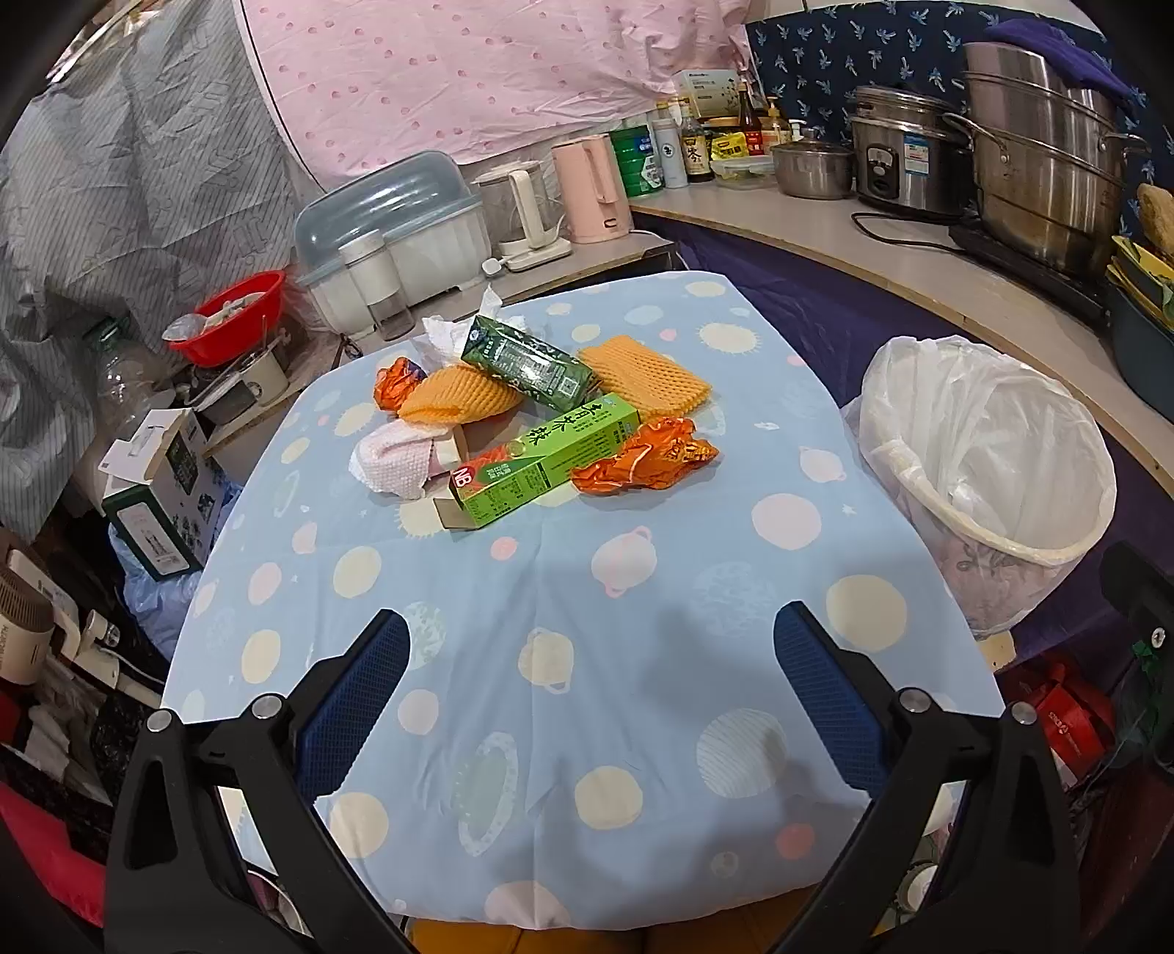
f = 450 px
**If x were measured leftward from the right edge, which of the trash bin at x=955, y=425 and the image centre would have the higher x, the centre or the object?
a) the centre
b) the object**
a)

**If one sentence says the orange wrapper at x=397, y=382 is not left of centre and another says the orange wrapper is not right of centre, which sentence is correct, the second or the first?
a) the second
b) the first**
a)

